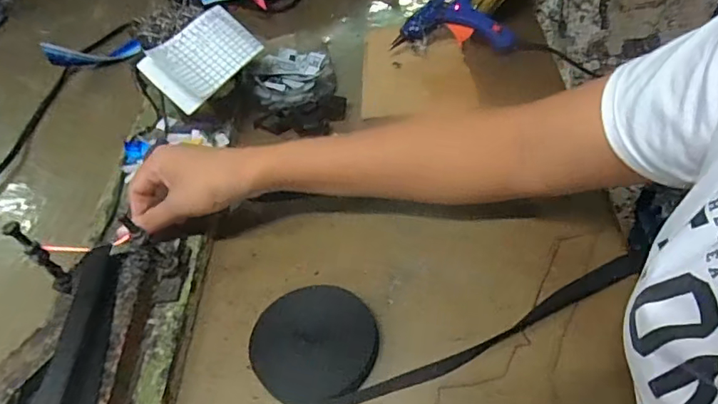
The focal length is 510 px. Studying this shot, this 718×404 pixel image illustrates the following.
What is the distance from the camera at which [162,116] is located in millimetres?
564

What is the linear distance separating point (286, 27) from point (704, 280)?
0.633 m

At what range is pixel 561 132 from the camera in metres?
0.334

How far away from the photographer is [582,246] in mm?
410

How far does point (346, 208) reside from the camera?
477mm

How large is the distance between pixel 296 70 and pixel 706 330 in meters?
0.454

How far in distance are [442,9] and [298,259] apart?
0.335m

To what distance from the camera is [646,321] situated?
0.835 feet

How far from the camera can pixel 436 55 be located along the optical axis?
58.7 cm

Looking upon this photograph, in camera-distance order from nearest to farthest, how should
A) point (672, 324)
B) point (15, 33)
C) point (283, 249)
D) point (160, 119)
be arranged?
point (672, 324), point (283, 249), point (160, 119), point (15, 33)

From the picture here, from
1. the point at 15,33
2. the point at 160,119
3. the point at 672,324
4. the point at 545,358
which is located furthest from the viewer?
the point at 15,33

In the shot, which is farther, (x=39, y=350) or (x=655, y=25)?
(x=655, y=25)

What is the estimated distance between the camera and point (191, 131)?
539 mm

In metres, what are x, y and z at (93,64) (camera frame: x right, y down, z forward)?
(-0.324, -0.174, 0.666)

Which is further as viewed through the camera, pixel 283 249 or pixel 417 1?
pixel 417 1

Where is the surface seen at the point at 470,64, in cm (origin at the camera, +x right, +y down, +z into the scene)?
(13.9, -17.0, 60.1)

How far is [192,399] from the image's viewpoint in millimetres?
393

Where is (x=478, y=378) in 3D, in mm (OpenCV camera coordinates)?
(87, 124, 367)

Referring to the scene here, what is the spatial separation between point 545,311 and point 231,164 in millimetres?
269

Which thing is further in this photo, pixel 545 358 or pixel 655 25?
pixel 655 25

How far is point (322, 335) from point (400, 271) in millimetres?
80

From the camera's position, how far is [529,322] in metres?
0.382

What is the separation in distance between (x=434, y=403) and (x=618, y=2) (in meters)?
0.489
